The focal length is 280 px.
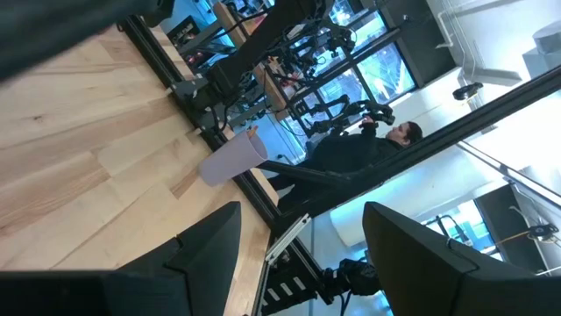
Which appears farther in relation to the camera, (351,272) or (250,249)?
(351,272)

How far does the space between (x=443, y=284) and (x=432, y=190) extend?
442.5cm

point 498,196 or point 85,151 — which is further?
point 498,196

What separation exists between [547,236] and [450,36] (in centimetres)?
317.5

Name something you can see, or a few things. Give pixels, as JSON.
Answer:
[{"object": "person", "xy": [387, 144]}]

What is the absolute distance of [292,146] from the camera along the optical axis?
343.6 centimetres

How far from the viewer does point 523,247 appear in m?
4.187

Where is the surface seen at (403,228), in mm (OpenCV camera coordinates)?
(35, 20, 82)

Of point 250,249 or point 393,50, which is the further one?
point 393,50

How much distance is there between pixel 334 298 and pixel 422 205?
368.2cm

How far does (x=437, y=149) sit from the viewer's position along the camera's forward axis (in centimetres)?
61.6

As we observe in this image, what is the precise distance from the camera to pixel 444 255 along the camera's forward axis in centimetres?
6.6

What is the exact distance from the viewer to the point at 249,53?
1.814 feet

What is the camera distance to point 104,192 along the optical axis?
365 millimetres

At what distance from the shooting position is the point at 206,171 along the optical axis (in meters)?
0.580

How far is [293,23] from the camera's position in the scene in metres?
0.468

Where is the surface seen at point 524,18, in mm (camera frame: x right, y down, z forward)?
(2433, -1423, 2825)

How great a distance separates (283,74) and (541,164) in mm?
3177
